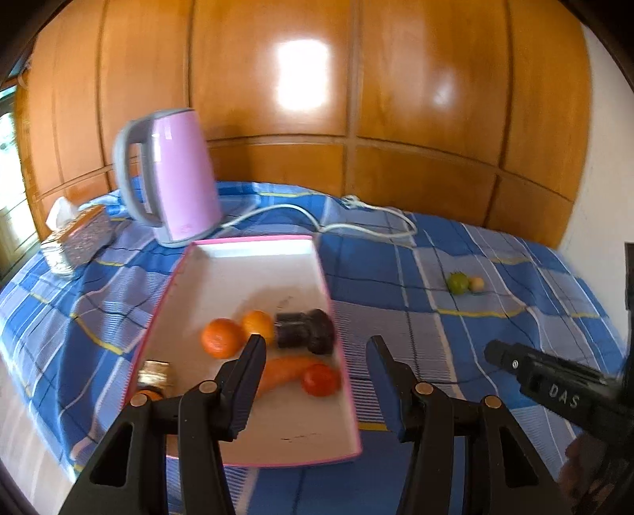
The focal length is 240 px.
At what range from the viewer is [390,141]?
0.456 meters

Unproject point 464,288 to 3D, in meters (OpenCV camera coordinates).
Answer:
(0.215, 0.018, 0.304)

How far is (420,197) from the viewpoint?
0.521 meters

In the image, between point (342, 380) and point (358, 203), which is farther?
point (358, 203)

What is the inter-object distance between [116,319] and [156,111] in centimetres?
31.8

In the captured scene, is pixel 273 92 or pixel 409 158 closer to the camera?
pixel 273 92

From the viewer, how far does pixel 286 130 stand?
46.3cm

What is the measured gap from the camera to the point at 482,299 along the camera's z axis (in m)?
0.306

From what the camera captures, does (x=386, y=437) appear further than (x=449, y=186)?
No

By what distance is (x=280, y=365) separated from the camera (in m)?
0.194

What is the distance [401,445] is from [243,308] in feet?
0.719

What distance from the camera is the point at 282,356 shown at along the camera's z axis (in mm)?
223

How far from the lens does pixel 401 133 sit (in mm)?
438

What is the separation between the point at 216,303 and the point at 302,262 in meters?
0.135

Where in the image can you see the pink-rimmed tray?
(254, 462)

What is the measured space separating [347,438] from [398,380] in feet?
0.402

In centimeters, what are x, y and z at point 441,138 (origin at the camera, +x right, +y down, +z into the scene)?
(28.3, -30.7, 42.8)

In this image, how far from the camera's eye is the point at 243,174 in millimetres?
532
